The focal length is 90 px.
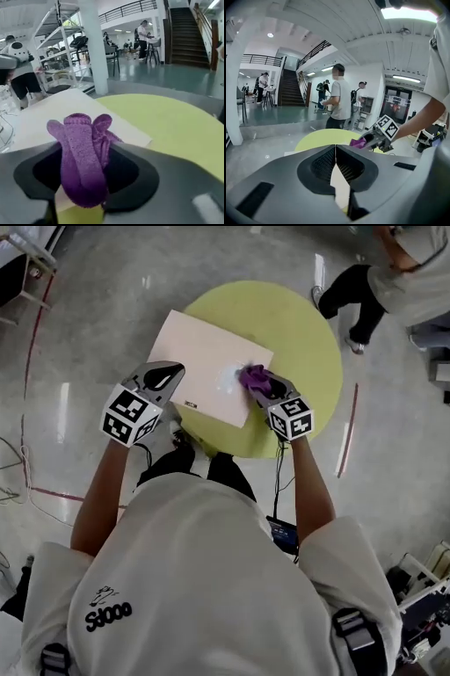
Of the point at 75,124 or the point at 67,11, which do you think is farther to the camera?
the point at 67,11

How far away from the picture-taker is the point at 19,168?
46mm

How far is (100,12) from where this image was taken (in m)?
4.84

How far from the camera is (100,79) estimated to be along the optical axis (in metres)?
1.84

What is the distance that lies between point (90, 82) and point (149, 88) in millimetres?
1391

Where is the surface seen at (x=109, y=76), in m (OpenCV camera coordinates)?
(-0.036, -0.788, 2.058)

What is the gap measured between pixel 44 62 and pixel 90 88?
1.88 metres

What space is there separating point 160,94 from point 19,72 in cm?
236.4

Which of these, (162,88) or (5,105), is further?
(5,105)

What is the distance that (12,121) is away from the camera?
4.313 feet

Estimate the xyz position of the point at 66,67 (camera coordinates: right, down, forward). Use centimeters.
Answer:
(-111.3, -108.7, 198.5)

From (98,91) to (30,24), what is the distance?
4.21 m

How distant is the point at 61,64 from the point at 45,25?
43.09 inches

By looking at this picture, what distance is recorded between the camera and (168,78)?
1680 millimetres

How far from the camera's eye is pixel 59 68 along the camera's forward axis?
188.7cm

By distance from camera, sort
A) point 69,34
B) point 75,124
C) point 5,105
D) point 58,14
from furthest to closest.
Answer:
point 5,105, point 69,34, point 58,14, point 75,124

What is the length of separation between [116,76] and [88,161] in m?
2.16

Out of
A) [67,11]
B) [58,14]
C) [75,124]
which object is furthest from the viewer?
[67,11]

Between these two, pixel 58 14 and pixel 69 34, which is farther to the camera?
pixel 69 34

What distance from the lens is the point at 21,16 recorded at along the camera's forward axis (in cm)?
118.2

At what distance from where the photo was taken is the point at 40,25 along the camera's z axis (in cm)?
117.4

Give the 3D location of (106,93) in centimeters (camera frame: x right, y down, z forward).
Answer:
(-11.7, -39.7, 206.9)

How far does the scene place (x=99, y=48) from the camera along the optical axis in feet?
4.93
